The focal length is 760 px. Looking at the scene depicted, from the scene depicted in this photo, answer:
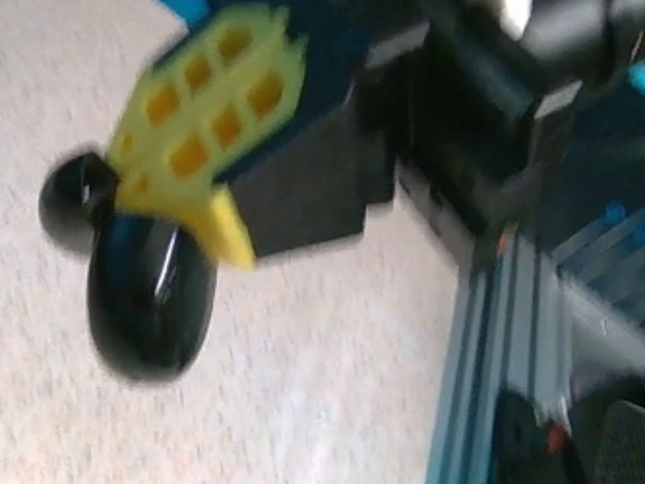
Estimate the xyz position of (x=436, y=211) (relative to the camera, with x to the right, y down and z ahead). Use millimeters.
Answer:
(29, -8, 198)

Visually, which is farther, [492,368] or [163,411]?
[492,368]

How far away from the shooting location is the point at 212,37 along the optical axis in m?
0.185

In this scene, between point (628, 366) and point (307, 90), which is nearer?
point (307, 90)

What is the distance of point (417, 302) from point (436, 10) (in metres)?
0.504

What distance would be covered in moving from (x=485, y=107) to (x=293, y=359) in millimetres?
394

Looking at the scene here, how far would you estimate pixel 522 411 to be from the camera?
25.37 inches

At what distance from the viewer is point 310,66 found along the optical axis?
168mm

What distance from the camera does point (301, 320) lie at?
56.6 centimetres

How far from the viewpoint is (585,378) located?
2.438ft

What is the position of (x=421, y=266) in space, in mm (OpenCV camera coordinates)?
(87, 20, 695)

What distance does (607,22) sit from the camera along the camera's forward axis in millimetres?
189

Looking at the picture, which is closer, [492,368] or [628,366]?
[492,368]

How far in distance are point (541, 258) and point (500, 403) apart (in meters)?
0.233

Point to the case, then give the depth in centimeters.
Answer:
(150, 291), 16.5 centimeters

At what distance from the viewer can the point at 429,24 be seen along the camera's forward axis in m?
0.167

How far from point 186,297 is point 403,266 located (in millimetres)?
518

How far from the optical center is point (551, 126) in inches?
6.33
